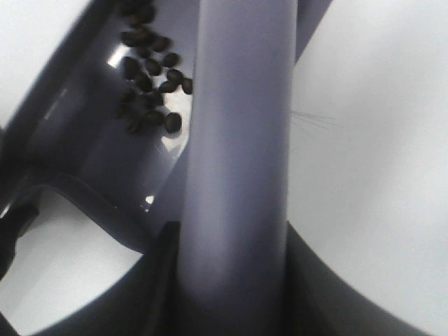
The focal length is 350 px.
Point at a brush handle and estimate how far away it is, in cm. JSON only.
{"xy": [239, 126], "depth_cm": 9.4}
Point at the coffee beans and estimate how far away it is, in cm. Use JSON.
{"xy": [146, 82], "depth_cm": 18.5}
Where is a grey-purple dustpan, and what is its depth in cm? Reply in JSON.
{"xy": [104, 153], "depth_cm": 19.1}
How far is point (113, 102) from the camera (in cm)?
18.8
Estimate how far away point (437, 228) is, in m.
0.184
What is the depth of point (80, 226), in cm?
19.4
